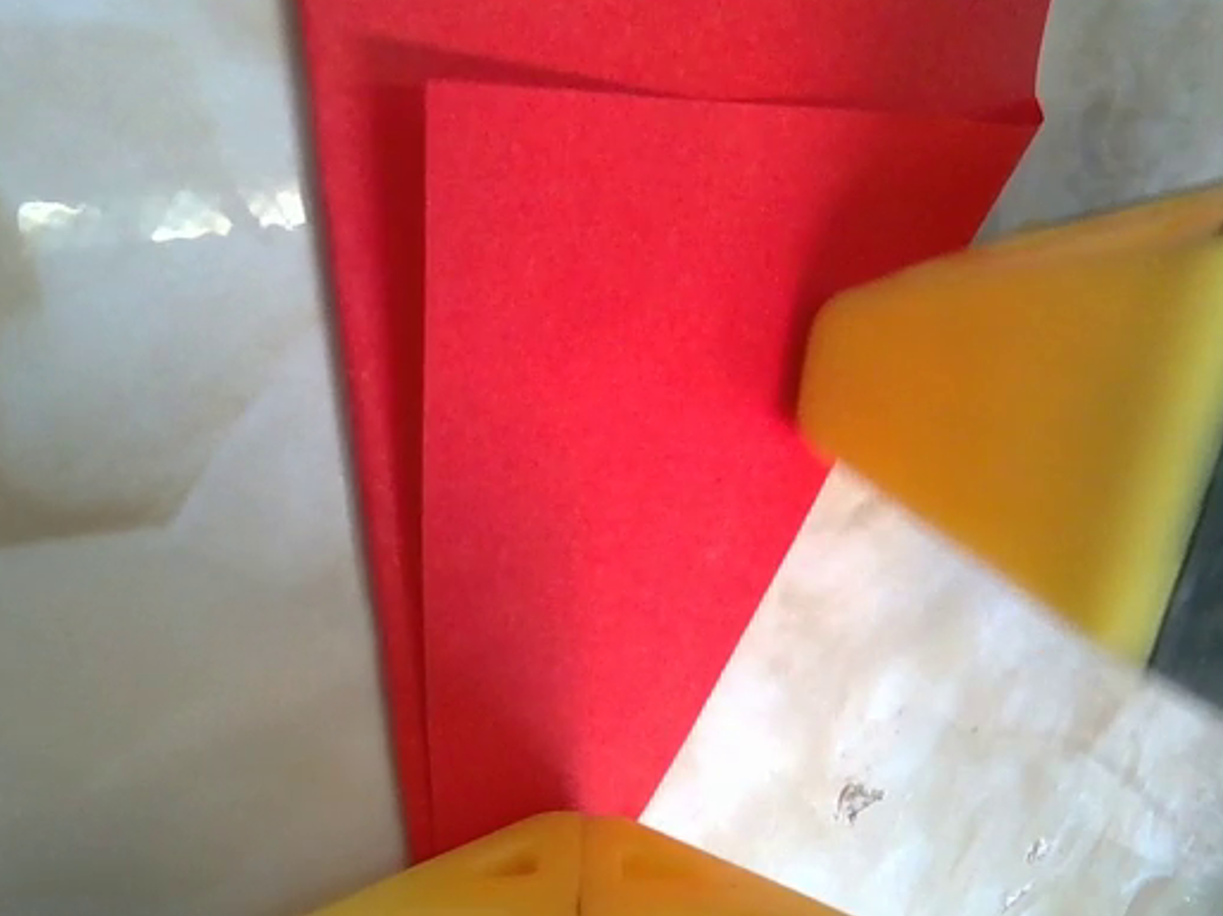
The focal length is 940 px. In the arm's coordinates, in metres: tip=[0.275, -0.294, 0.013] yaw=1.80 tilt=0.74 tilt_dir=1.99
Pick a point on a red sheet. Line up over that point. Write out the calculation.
Red sheet: pixel (881, 27)
Going straight down, the gripper lands at: (563, 853)
Gap right in the image ≈ 0.040 m
Gap up in the image ≈ 0.080 m
Image right, in the arm's axes = (cos(yaw), sin(yaw)) = (cos(1.80), sin(1.80)) = (-0.227, 0.974)
Image up, in the arm's axes = (-sin(yaw), cos(yaw)) = (-0.974, -0.227)
Move = gap right × image right + gap up × image up = 0.040 × (-0.227, 0.974) + 0.080 × (-0.974, -0.227) = (-0.087, 0.021) m
Target = tip + move = (0.275, -0.294) + (-0.087, 0.021) = (0.188, -0.273) m
Length of the move = √((-0.087)² + 0.021²) = 0.089 m
Lined up before moving (within 0.02 m)? 0.089 ≥ 0.02, so no
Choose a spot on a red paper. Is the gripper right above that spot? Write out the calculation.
Red paper: pixel (638, 253)
Going straight down, the gripper lands at: (563, 853)
Gap right in the image ≈ 0.007 m
Gap up in the image ≈ 0.059 m
Image right, in the arm's axes = (cos(yaw), sin(yaw)) = (cos(1.80), sin(1.80)) = (-0.227, 0.974)
Image up, in the arm's axes = (-sin(yaw), cos(yaw)) = (-0.974, -0.227)
Move = gap right × image right + gap up × image up = 0.007 × (-0.227, 0.974) + 0.059 × (-0.974, -0.227) = (-0.059, -0.007) m
Target = tip + move = (0.275, -0.294) + (-0.059, -0.007) = (0.216, -0.301) m
Length of the move = √((-0.059)² + (-0.007)²) = 0.059 m
Lined up (within 0.02 m)? 0.059 ≥ 0.02, so no
